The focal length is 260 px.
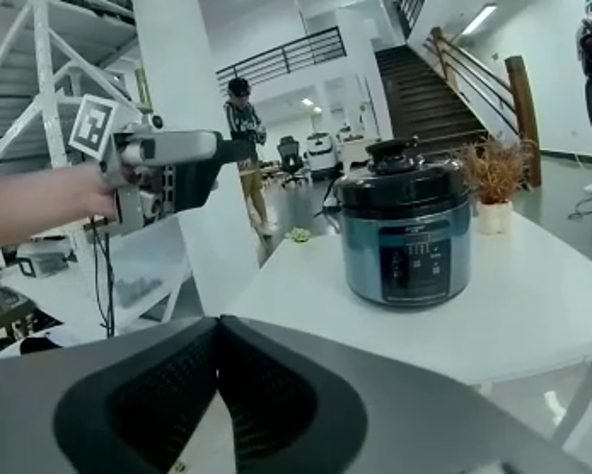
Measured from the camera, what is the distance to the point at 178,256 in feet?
3.770

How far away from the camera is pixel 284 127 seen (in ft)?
21.619

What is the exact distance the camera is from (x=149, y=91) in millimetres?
849

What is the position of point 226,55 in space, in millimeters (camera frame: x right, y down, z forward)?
(-1703, -5003, 5856)

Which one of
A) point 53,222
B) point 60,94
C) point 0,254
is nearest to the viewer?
point 53,222

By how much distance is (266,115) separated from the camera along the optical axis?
650.3cm

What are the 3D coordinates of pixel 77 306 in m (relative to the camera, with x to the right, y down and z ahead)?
(-0.959, 0.361, 0.904)

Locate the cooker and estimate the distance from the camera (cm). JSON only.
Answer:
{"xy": [406, 224], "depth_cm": 39.9}

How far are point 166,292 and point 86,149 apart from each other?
971mm

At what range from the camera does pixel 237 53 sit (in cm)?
583.2

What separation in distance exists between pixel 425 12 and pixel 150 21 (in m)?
5.004

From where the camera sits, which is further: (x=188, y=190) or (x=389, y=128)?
(x=389, y=128)

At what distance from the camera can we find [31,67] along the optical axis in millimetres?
672

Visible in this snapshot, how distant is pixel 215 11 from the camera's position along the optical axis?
4.930m

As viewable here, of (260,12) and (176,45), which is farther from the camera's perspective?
(260,12)

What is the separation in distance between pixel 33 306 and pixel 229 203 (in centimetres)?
119.6

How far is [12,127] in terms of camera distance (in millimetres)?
553

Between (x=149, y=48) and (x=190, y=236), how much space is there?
2.770 ft
